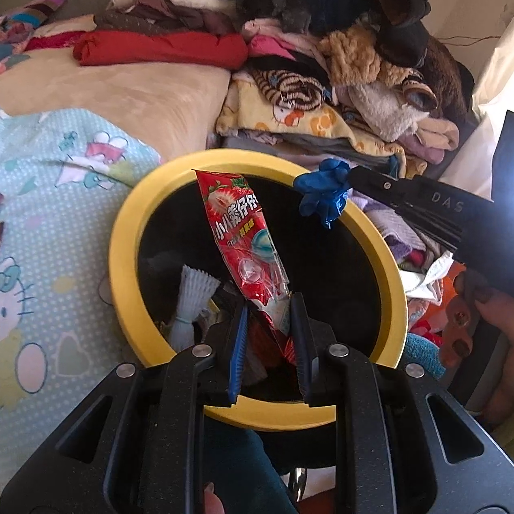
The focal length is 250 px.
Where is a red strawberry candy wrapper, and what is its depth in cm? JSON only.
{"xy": [234, 213], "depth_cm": 12.1}
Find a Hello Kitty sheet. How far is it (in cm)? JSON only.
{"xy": [90, 174], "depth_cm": 19.9}
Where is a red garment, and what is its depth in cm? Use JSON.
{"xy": [207, 52], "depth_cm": 53.9}
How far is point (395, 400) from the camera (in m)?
0.062
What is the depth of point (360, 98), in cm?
64.1
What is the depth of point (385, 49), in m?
0.486
